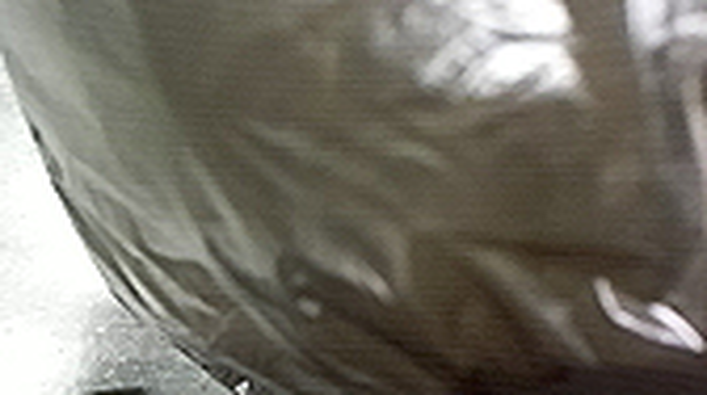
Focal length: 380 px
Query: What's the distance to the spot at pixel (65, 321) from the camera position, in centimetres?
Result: 32.4 cm
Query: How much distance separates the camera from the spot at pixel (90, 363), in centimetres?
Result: 34.0 cm
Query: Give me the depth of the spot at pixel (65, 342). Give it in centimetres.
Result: 32.7 cm
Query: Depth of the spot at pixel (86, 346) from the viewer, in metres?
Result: 0.335 m
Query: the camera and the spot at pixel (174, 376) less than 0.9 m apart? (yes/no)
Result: Yes
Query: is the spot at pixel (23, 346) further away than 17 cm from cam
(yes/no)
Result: Yes
